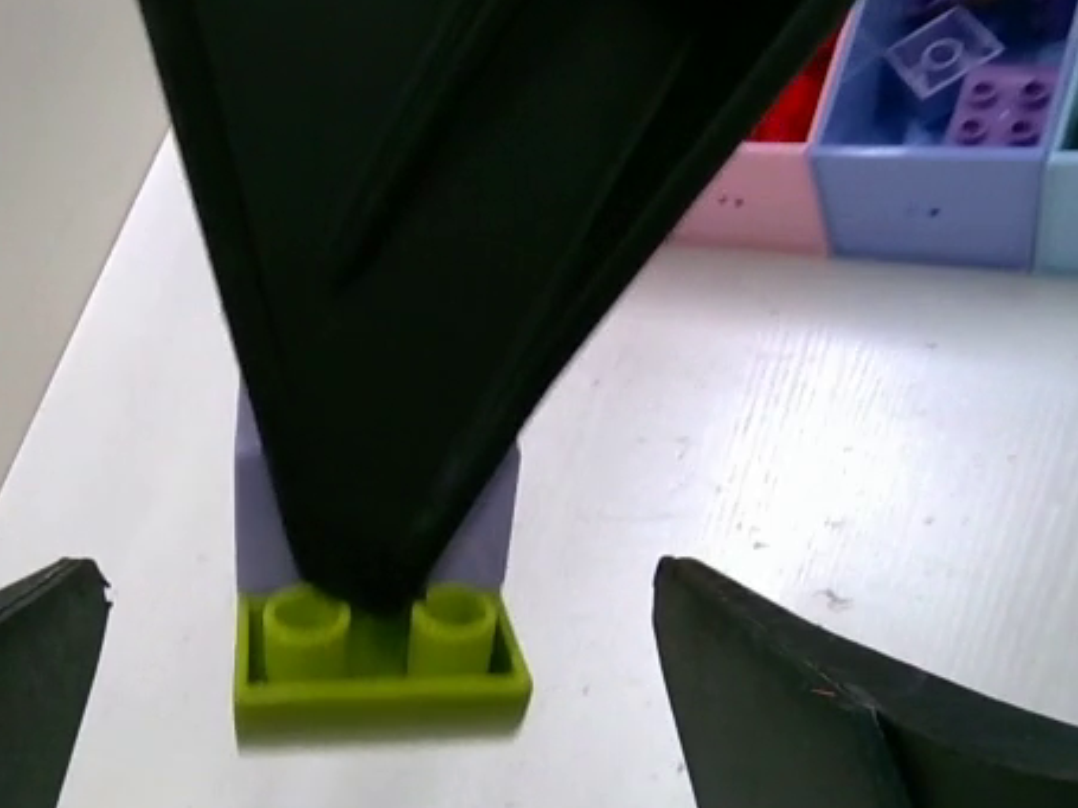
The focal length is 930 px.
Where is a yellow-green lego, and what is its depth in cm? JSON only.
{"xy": [323, 667], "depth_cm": 10.1}
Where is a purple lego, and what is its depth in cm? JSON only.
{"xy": [1003, 110], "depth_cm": 34.0}
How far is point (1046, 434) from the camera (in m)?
0.336
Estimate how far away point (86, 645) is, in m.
0.145
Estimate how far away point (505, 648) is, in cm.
10.5
